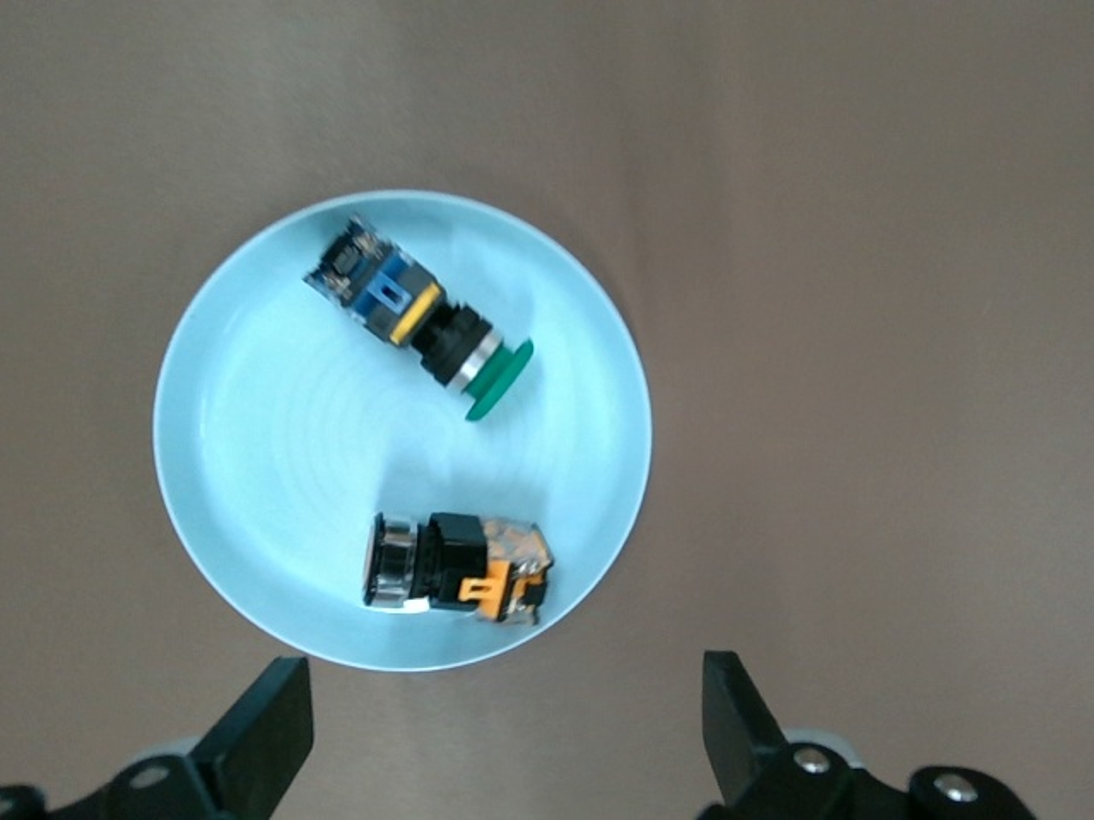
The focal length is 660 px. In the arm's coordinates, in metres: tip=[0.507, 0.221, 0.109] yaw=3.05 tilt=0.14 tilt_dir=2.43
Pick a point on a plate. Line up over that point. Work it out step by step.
Plate: pixel (257, 427)
Going straight down, the gripper lands at: (498, 544)
Error right in the image ≈ -0.092 m
Error up in the image ≈ 0.044 m
Image right, in the arm's axes = (cos(yaw), sin(yaw)) = (cos(3.05), sin(3.05)) = (-0.996, 0.091)
Image up, in the arm's axes = (-sin(yaw), cos(yaw)) = (-0.091, -0.996)
Move = error right · image right + error up · image up = -0.092 · (-0.996, 0.091) + 0.044 · (-0.091, -0.996) = (0.088, -0.052) m
Target = tip + move = (0.507, 0.221) + (0.088, -0.052) = (0.595, 0.169) m
Length of the move = √(0.088² + (-0.052)²) = 0.102 m
Lined up before the move (within 0.02 m)? 0.102 ≥ 0.02, so no
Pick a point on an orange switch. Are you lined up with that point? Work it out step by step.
Orange switch: pixel (458, 569)
Going straight down, the gripper lands at: (498, 544)
Error right in the image ≈ -0.015 m
Error up in the image ≈ -0.005 m
Image right, in the arm's axes = (cos(yaw), sin(yaw)) = (cos(3.05), sin(3.05)) = (-0.996, 0.091)
Image up, in the arm's axes = (-sin(yaw), cos(yaw)) = (-0.091, -0.996)
Move = error right · image right + error up · image up = -0.015 · (-0.996, 0.091) + (-0.005) · (-0.091, -0.996) = (0.015, 0.004) m
Target = tip + move = (0.507, 0.221) + (0.015, 0.004) = (0.522, 0.225) m
Length of the move = √(0.015² + 0.004²) = 0.016 m
Lined up (within 0.02 m)? 0.016 < 0.02, so yes
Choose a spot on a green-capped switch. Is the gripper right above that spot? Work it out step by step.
Green-capped switch: pixel (419, 322)
Going straight down, the gripper lands at: (498, 544)
Error right in the image ≈ -0.025 m
Error up in the image ≈ 0.083 m
Image right, in the arm's axes = (cos(yaw), sin(yaw)) = (cos(3.05), sin(3.05)) = (-0.996, 0.091)
Image up, in the arm's axes = (-sin(yaw), cos(yaw)) = (-0.091, -0.996)
Move = error right · image right + error up · image up = -0.025 · (-0.996, 0.091) + 0.083 · (-0.091, -0.996) = (0.017, -0.085) m
Target = tip + move = (0.507, 0.221) + (0.017, -0.085) = (0.524, 0.136) m
Length of the move = √(0.017² + (-0.085)²) = 0.087 m
Lined up (within 0.02 m)? 0.087 ≥ 0.02, so no
